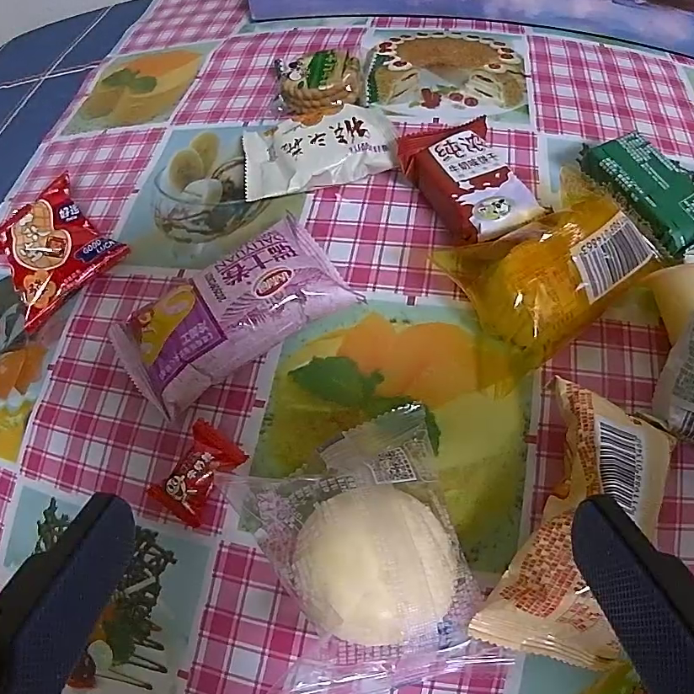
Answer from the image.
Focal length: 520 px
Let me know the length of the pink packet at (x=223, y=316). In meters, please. 0.103 meters
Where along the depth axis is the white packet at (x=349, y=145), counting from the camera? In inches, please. 10.2 inches
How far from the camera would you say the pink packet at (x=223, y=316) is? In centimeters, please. 20.4 centimeters
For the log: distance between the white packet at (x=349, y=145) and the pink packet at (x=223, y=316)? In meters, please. 0.122 meters
